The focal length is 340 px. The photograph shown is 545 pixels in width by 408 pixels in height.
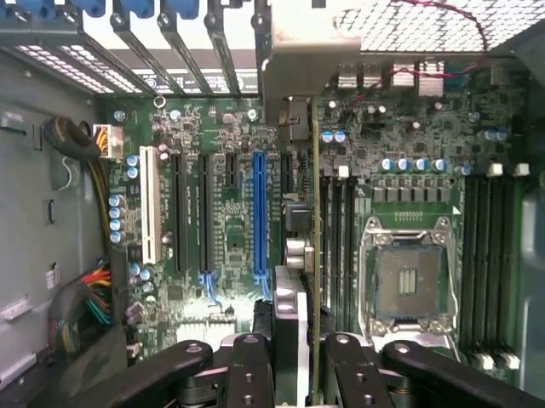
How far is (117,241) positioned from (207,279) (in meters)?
0.073

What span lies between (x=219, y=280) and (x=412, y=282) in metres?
0.151

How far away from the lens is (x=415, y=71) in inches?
8.83

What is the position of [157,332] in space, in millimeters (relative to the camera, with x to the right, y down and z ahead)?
(-89, 97, 260)

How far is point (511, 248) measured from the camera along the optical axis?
261 millimetres

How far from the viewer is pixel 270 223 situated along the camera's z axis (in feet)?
0.839

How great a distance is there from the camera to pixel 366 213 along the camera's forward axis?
258mm

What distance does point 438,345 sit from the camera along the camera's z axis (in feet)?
0.846

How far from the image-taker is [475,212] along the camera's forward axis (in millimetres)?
259

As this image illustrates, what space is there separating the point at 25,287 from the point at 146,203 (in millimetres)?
90

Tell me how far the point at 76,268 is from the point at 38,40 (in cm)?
14.0

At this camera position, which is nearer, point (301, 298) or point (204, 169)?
point (301, 298)

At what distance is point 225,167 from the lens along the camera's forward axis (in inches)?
10.01

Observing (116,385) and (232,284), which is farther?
(232,284)

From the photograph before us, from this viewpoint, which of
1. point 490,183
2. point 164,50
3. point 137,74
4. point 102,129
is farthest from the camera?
point 490,183

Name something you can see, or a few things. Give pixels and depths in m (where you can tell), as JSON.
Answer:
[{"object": "pale metal bracket", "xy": [294, 63]}, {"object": "bare processor socket", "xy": [408, 275], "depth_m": 0.261}, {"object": "gpu", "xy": [288, 298], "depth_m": 0.117}, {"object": "green motherboard", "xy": [221, 220], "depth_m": 0.257}]

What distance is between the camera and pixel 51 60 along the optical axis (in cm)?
17.3

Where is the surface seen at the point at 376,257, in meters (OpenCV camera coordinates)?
(0.081, 0.038, 0.258)
